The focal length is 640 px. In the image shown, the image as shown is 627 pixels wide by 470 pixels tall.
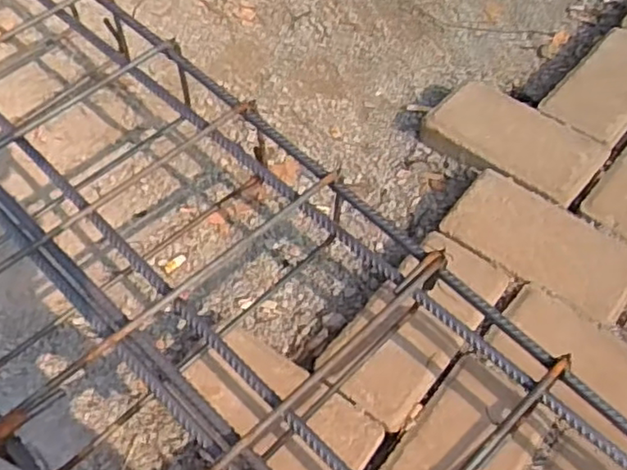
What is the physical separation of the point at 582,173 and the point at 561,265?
0.417 feet

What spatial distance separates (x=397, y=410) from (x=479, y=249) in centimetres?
20.8

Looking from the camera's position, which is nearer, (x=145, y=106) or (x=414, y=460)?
(x=414, y=460)

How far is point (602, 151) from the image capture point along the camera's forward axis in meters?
0.758

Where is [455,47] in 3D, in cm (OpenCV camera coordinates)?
(21.2, -27.9, 94.5)

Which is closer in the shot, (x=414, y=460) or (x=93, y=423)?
(x=414, y=460)

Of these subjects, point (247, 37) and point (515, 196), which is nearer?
point (515, 196)

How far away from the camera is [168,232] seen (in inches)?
31.01

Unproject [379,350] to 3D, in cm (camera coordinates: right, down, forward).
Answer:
(6.7, 11.6, 64.1)

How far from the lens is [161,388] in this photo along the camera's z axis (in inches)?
19.59

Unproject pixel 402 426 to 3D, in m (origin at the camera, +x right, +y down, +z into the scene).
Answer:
(0.084, 0.181, 0.602)

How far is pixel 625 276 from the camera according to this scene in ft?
2.195

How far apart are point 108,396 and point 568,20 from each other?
831 mm

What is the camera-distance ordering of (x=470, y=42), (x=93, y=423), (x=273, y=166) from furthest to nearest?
1. (x=470, y=42)
2. (x=273, y=166)
3. (x=93, y=423)

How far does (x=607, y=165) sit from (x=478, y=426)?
1.212 ft

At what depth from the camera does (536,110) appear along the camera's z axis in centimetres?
80.0

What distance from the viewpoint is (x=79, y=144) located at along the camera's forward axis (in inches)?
34.42

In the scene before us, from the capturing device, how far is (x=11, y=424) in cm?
46.7

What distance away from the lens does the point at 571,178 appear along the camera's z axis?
73.4 cm

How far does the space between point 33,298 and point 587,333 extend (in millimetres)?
613

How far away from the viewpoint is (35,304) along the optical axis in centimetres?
74.8

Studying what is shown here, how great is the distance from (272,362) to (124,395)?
169 millimetres

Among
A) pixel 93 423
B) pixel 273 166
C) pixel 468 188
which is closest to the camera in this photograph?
pixel 93 423
